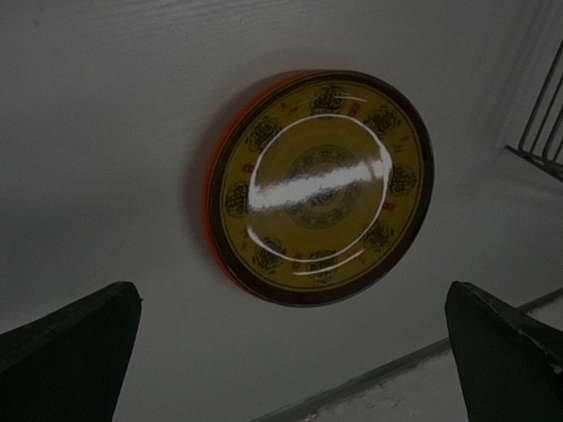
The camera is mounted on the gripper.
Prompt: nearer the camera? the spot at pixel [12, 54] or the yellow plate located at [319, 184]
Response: The spot at pixel [12, 54]

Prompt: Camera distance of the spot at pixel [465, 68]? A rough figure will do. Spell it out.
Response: Thirteen inches

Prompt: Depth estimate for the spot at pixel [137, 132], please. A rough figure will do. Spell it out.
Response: Eleven inches

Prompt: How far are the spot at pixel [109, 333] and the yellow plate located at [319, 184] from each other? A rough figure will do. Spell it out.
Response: Eight inches

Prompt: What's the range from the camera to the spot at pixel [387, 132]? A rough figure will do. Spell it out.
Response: Thirteen inches

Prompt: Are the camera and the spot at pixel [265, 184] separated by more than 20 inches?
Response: No

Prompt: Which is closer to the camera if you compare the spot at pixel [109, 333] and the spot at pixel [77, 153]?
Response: The spot at pixel [109, 333]

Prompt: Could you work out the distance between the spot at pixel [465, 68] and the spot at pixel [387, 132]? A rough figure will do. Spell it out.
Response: Three inches

